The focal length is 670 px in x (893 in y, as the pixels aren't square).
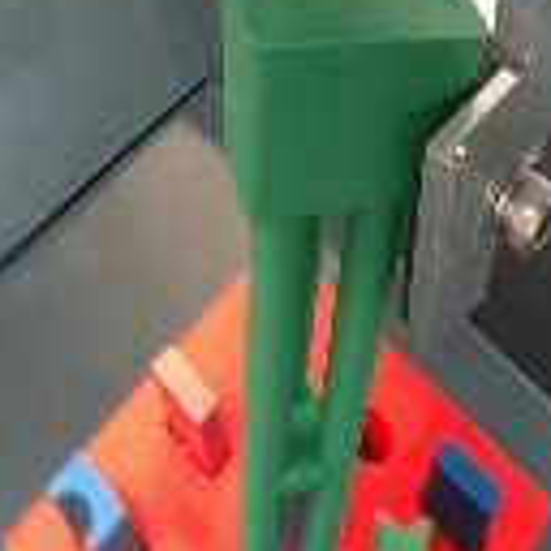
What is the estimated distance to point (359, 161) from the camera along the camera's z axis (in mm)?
123

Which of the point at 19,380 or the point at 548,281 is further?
the point at 19,380

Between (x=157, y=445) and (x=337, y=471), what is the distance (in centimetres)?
25.3

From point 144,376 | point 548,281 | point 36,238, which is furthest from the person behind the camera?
point 36,238

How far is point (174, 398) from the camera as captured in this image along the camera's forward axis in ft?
1.22

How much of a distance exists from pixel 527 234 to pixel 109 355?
42.9 cm

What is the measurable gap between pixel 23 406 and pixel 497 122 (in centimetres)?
44.3

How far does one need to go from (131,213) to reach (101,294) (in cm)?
6.2

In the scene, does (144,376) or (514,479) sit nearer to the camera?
(514,479)

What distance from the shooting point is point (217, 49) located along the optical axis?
606mm

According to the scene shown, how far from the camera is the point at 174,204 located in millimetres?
562

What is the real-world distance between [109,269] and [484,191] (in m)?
0.46

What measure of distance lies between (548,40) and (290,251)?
5.9cm

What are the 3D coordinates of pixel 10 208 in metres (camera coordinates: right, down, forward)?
(-0.204, -0.038, 0.540)

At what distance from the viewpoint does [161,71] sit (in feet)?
1.97

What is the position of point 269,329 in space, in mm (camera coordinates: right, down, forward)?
(-1, 9, 150)

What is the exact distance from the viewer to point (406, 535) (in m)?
0.28

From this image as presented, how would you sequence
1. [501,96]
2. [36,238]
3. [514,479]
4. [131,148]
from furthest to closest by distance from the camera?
[131,148] > [36,238] > [514,479] > [501,96]

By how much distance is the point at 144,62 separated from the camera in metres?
0.59

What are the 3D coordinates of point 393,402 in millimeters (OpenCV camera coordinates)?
(75, 60, 416)

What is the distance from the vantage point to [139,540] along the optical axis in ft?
1.21

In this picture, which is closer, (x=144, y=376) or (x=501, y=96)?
(x=501, y=96)

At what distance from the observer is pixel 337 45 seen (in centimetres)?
11.1
